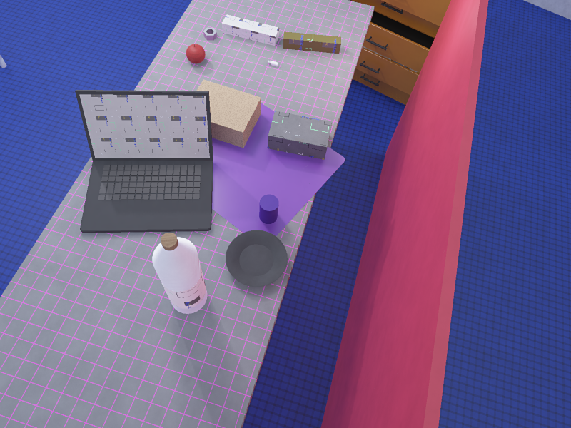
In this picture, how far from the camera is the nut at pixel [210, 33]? 1.55 meters.
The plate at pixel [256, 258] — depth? 1.15 meters.
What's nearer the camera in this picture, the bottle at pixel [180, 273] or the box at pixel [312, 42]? The bottle.
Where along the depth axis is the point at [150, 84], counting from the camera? 1.42 meters.
